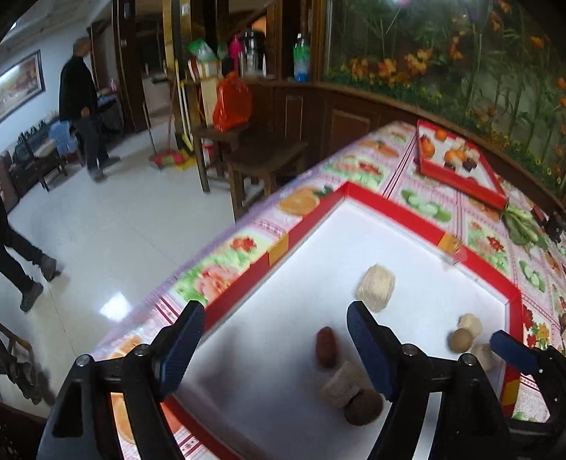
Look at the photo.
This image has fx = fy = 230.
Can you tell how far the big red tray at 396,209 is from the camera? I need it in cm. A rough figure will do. Depth: 23 centimetres.
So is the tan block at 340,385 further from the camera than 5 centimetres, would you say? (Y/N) Y.
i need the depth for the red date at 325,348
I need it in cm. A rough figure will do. 13 centimetres or so.
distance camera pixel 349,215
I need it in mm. The camera is 244 millimetres from pixel 349,215.
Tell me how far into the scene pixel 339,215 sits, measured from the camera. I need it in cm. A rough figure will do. Estimated at 24 centimetres.
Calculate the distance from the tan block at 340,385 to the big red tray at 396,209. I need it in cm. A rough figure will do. Around 19 centimetres, point to point.
